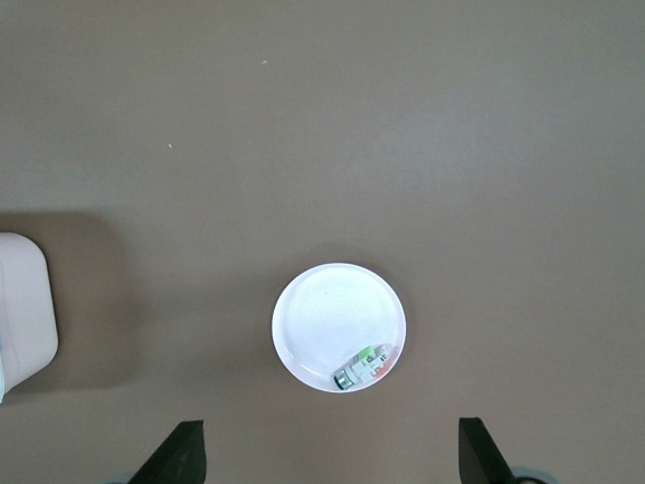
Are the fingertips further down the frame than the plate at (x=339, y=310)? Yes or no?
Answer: yes
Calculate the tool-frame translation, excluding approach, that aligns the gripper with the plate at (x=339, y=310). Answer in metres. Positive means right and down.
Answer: (-0.014, 0.048)
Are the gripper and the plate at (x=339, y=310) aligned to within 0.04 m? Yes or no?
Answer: no
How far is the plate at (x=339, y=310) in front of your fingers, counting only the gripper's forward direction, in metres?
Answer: 0.442
